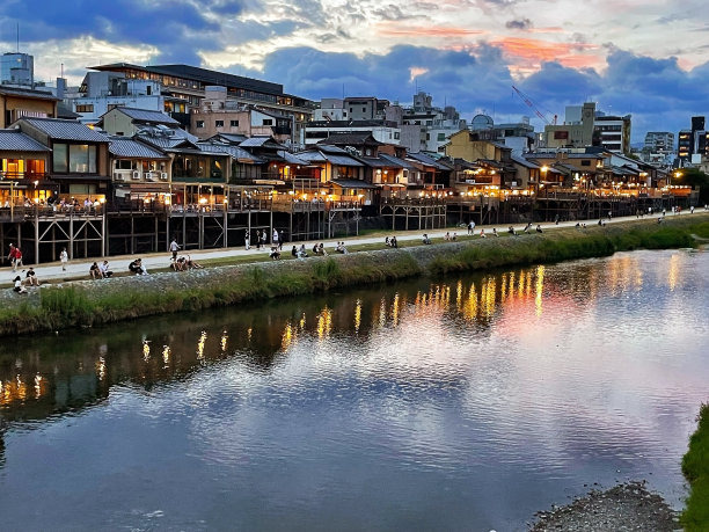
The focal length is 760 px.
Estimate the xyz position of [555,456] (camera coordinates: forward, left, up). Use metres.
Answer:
(22.28, -5.89, -5.56)

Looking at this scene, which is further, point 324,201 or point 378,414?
point 324,201

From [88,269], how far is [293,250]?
13.7m

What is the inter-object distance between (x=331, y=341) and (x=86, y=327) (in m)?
11.3

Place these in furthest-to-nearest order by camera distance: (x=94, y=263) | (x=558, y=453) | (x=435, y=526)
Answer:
1. (x=94, y=263)
2. (x=558, y=453)
3. (x=435, y=526)

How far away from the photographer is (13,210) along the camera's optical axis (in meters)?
39.9

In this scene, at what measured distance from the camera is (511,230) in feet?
233

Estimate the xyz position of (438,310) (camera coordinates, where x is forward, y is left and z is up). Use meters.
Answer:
(44.00, -4.86, -2.55)

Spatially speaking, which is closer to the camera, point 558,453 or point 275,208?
point 558,453

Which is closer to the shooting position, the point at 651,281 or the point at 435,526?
the point at 435,526

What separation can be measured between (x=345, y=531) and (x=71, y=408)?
40.4 feet

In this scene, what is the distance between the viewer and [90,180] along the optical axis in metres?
48.2

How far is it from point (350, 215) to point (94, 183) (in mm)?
25865

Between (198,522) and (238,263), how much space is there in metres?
27.4

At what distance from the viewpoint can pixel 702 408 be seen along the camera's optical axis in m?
25.4

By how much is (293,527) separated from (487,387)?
40.9 feet

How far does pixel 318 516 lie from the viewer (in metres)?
18.6

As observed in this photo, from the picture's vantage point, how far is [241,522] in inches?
722

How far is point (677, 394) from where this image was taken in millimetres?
27875

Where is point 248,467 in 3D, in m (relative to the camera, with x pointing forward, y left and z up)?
(21.16, 2.95, -5.60)

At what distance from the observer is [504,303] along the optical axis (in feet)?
153

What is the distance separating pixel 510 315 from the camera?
42906mm

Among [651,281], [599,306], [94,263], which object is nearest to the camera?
[94,263]
